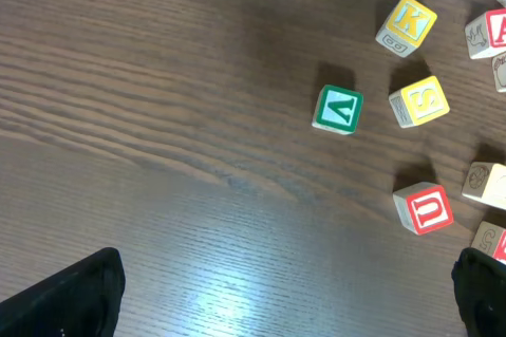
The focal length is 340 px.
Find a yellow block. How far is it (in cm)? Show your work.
Pixel: (411, 21)
Edges: (394, 10), (428, 31)
Span in the image = √((428 - 394)² + (31 - 10)²) = 40 px
Actual span ≈ 3.0 cm
Distance = focal length · actual span / span in the image = 340 · 3.0 / 40 = 25.5 cm
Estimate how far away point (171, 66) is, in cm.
28.5
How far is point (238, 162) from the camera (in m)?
0.285
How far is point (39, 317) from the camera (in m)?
0.066
